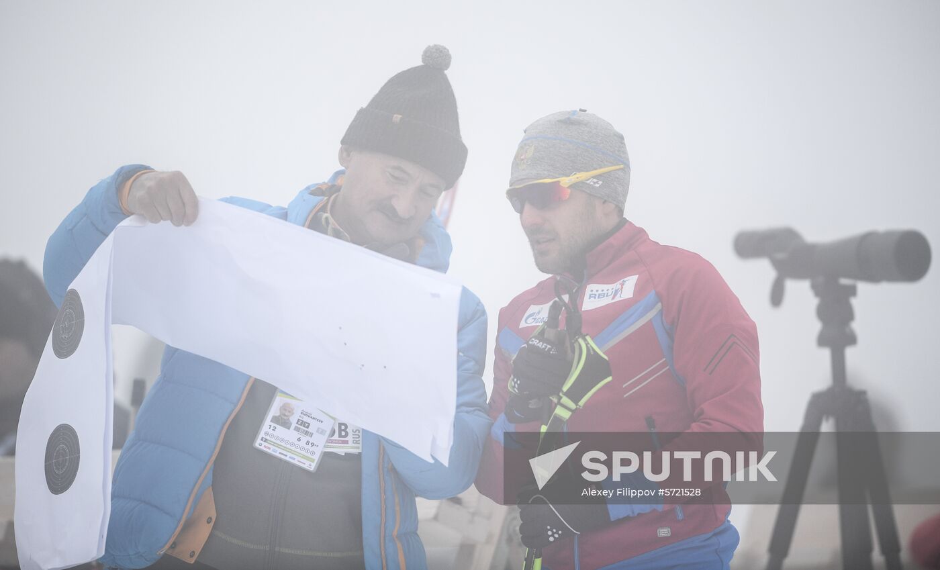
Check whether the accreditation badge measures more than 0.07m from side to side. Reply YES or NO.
YES.

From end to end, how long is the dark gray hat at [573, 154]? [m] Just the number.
0.22

